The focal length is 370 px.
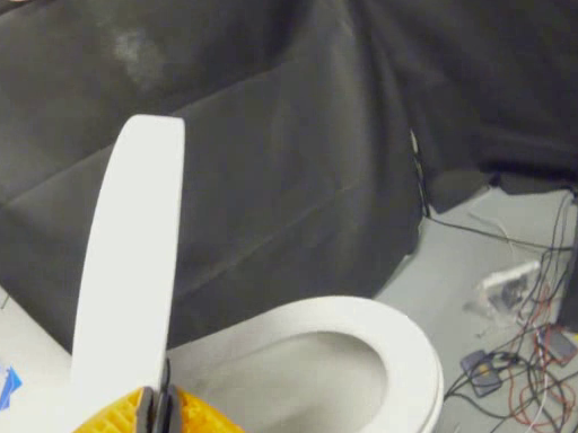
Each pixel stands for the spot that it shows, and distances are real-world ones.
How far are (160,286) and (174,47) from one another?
0.632 metres

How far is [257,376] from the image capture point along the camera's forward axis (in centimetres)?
43.3

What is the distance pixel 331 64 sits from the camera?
0.853 meters

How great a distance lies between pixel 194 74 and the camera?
2.117 ft

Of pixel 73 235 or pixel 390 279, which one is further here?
pixel 390 279

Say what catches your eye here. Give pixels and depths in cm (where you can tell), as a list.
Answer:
- white oval toilet seat (417, 392): 30.1 cm
- white plastic toilet lid (132, 263)
- pale grey floor (454, 263): 95.5 cm
- bowl (301, 387): 42.8 cm

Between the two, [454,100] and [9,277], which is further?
[454,100]

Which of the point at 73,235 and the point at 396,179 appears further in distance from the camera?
the point at 396,179

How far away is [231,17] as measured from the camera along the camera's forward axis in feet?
2.180

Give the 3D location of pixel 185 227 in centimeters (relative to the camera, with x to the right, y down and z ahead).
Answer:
(-19.4, 2.3, 68.0)

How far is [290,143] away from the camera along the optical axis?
80.0 centimetres

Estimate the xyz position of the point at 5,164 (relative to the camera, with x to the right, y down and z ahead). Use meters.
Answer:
(-0.453, -0.115, 0.473)

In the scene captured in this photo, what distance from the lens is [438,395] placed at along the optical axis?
0.978ft

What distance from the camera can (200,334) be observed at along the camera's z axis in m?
0.741

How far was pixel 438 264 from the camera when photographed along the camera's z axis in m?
0.974

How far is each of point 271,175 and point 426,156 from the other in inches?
23.87

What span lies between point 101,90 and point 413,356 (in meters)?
0.642

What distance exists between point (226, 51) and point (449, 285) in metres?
0.811
